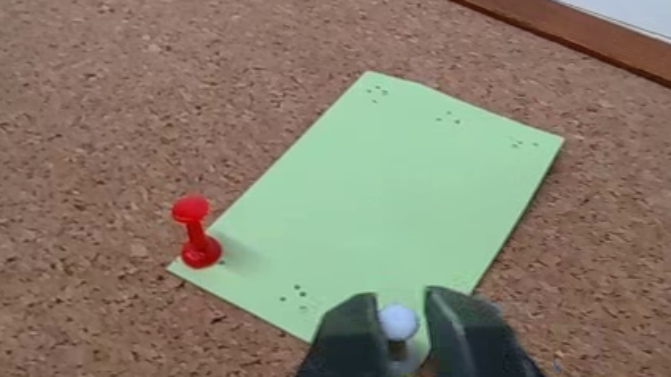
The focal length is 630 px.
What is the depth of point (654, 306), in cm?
11.4
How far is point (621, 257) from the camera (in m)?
0.122
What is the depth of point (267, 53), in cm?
17.0
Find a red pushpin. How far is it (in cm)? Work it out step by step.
Location: (194, 230)
Edge pixels: (187, 195), (205, 267)
Size in the image = sqrt((205 - 187)^2 + (267 - 195)^2) = 74 px
Actual size: about 1.4 cm
Distance = focal length * actual size / size in the image = 630 * 1.4 / 74 = 11.9 cm
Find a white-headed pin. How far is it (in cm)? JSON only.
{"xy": [397, 322], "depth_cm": 9.2}
